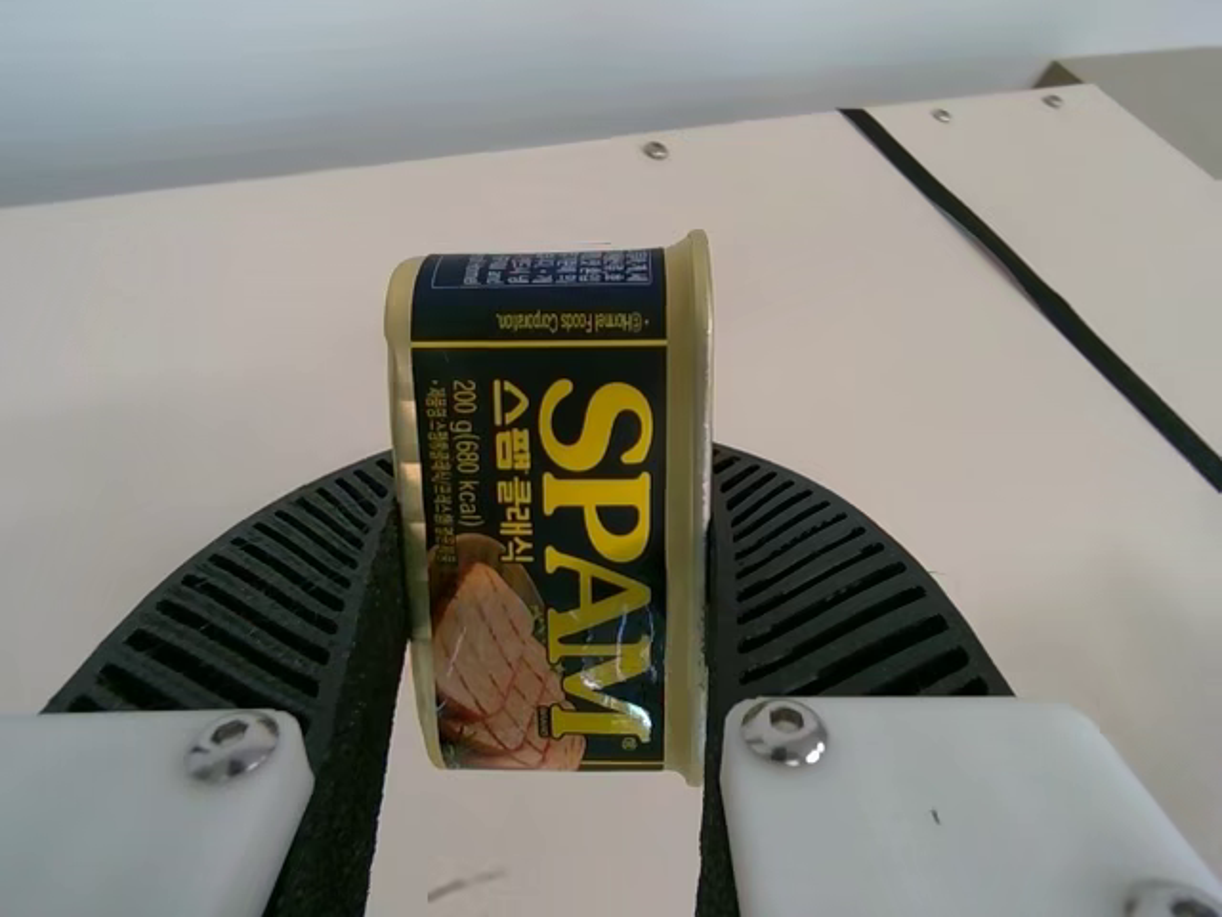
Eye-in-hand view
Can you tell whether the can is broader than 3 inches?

No.

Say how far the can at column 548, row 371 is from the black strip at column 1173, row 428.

16.8 inches.

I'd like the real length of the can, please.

3.2 inches.

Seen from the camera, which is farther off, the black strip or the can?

The black strip.

